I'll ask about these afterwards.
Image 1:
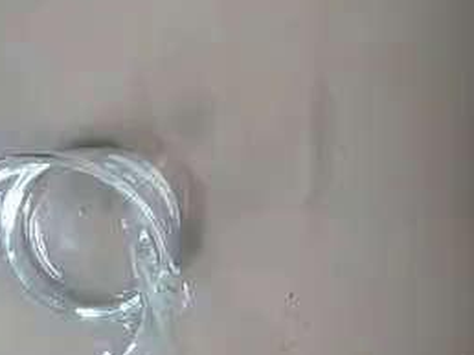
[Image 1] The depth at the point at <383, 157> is 38 centimetres.
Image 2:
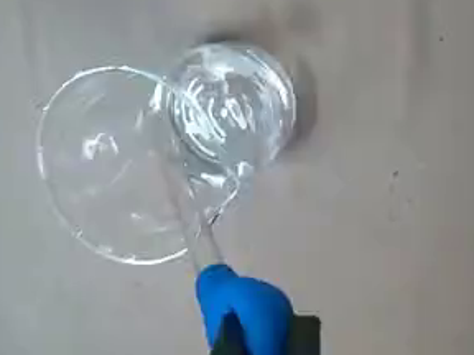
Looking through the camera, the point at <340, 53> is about 36 centimetres away.
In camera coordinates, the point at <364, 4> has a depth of 34 centimetres.
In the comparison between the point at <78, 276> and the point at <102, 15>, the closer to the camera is the point at <102, 15>.
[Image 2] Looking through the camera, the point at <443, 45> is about 33 centimetres away.
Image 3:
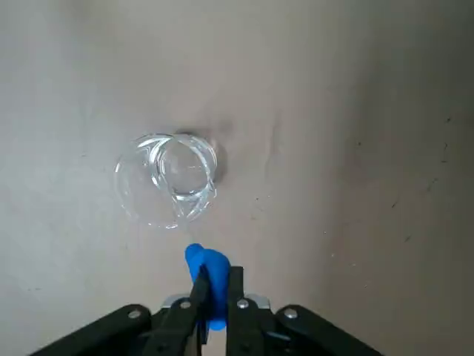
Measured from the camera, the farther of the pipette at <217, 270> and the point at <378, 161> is the point at <378, 161>.
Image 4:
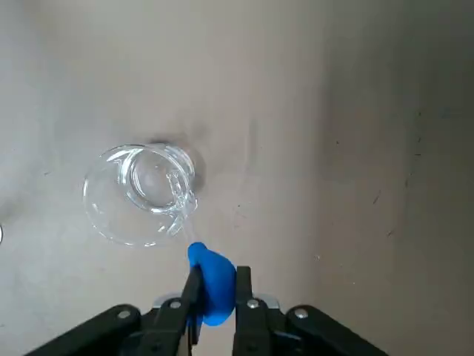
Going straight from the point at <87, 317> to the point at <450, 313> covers 54 centimetres.
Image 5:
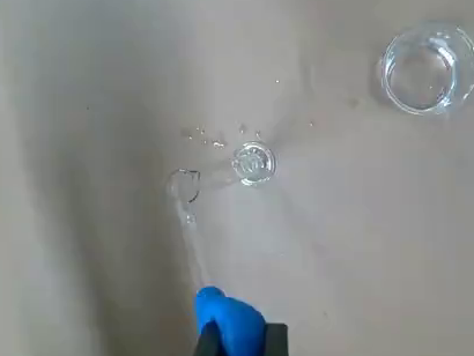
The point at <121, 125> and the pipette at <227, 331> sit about 56 centimetres from each other.
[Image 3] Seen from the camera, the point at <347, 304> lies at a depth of 43 centimetres.
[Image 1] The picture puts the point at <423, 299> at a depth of 38 centimetres.
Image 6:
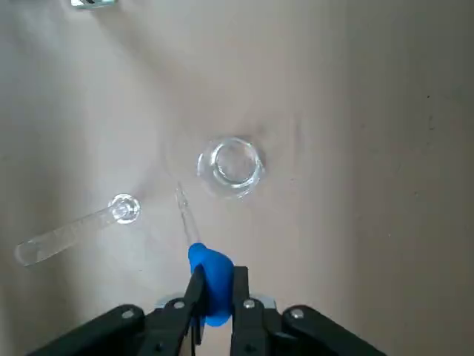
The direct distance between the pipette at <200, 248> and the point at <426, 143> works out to 51 centimetres.
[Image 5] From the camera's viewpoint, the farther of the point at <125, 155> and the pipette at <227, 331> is the point at <125, 155>.
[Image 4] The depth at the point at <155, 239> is 38 centimetres.
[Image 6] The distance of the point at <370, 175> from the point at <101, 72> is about 53 centimetres.
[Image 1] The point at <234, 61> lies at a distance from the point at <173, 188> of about 7 centimetres.
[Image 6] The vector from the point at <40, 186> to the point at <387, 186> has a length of 67 centimetres.
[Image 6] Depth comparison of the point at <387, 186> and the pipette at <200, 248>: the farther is the point at <387, 186>.
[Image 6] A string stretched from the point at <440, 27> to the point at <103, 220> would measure 70 centimetres.
